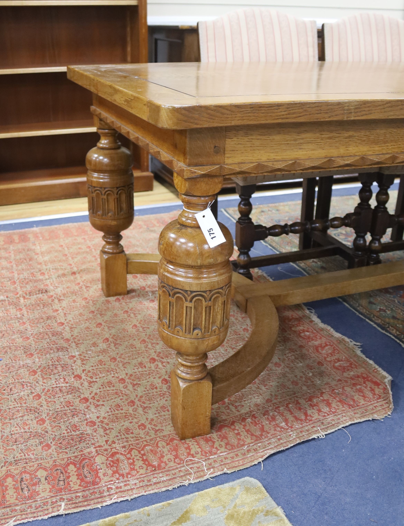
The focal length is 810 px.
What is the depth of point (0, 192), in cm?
388.7
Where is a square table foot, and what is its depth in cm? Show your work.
Position in the image: (190, 406)
Endpoints: (190, 381), (192, 437)
Apparent span = sqrt((192 - 190)**2 + (437 - 381)**2) = 56 px
True span ~ 13.6 cm
Depth = focal length * true span / apparent span = 810 * 13.6 / 56 = 196.7 cm
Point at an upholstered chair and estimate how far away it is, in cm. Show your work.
Position in the image: (257, 48)
Endpoints: (240, 273), (261, 10)
Apparent span = sqrt((261 - 240)**2 + (273 - 10)**2) = 264 px
True span ~ 98.4 cm
Depth = focal length * true span / apparent span = 810 * 98.4 / 264 = 301.9 cm
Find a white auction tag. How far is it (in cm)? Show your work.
Position in the image: (210, 228)
Endpoints: (201, 212), (218, 244)
Apparent span = sqrt((218 - 201)**2 + (244 - 212)**2) = 36 px
True span ~ 7.8 cm
Depth = focal length * true span / apparent span = 810 * 7.8 / 36 = 175.5 cm
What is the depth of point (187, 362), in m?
1.91
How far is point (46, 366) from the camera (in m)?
2.27
